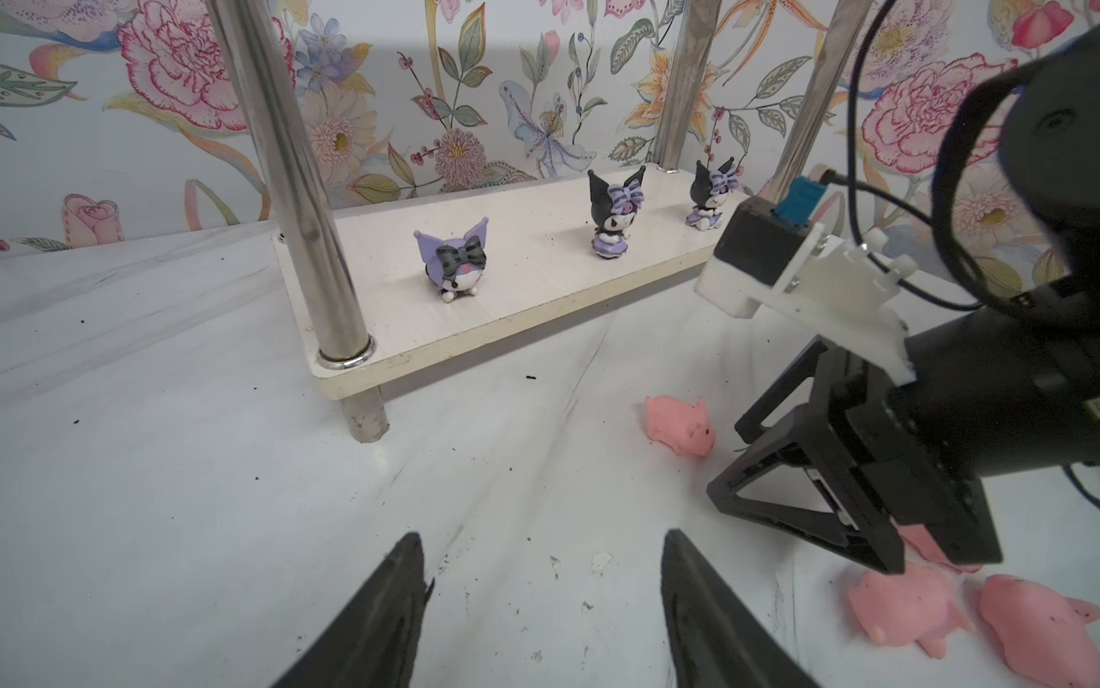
1. What distance is the purple bow at x=628, y=196 from the camera at in metres? Digits only.
0.294
2. teleop here, will the pink plastic pig at x=678, y=423 fit between the pads at 0.023m open?
Nope
3. Tell me how far it is between the purple bow at x=628, y=196 and the pink plastic pig at x=678, y=423. In metres, please. Digits only.
0.160
4. What distance is the pink plastic pig at x=678, y=423 from the camera at in metres? Digits only.
0.254
